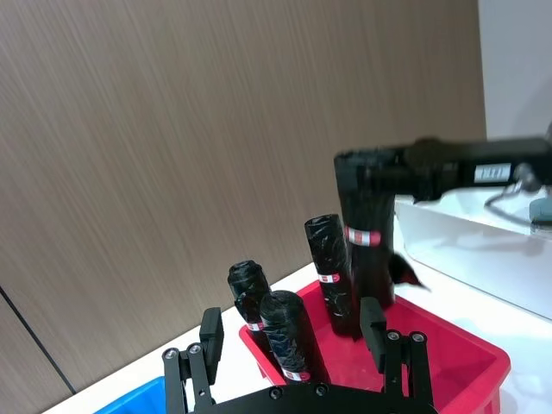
Query: Tell me how far into the scene the spot at (56, 217) sits, measured from the camera.
Result: about 0.460 m
Query: Tell me how far into the scene the spot at (473, 232) sits, measured from the camera.
Result: about 0.433 m
Query: Tell me how far into the scene the spot at (527, 376) sits, measured from the camera.
Result: about 0.348 m
Query: Tell me how far into the scene the spot at (525, 203) sits, measured from the camera.
Result: about 0.549 m
Query: Tell me how far into the scene the spot at (132, 256) sits, measured from the camera.
Result: about 0.514 m
Query: Tell me how far into the scene the spot at (216, 185) sits, measured from the camera.
Result: about 0.554 m
